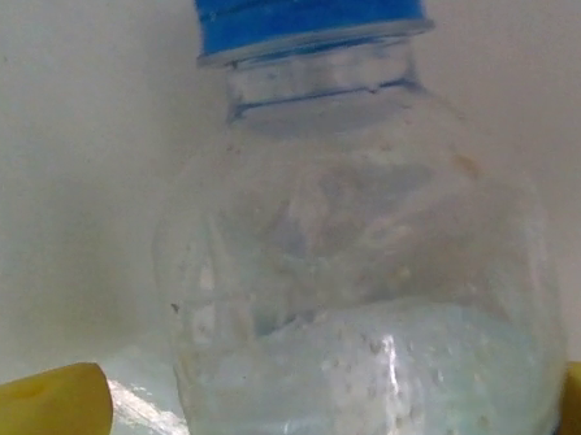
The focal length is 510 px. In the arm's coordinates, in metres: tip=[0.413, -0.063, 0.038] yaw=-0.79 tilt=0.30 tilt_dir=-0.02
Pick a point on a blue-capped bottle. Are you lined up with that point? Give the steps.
Blue-capped bottle: at (365, 278)
Where the gripper would land: (322, 389)
Gap right in the image ≈ 0.004 m
Gap up in the image ≈ 0.027 m
Image right, in the arm's axes = (cos(yaw), sin(yaw)) = (cos(-0.79), sin(-0.79)) = (0.704, -0.710)
Image up, in the arm's axes = (-sin(yaw), cos(yaw)) = (0.710, 0.704)
Move = gap right × image right + gap up × image up = 0.004 × (0.704, -0.710) + 0.027 × (0.710, 0.704) = (0.022, 0.016) m
Target = tip + move = (0.413, -0.063) + (0.022, 0.016) = (0.435, -0.047) m
Length of the move = √(0.022² + 0.016²) = 0.027 m
Lined up (within 0.02 m)? 0.027 ≥ 0.02, so no
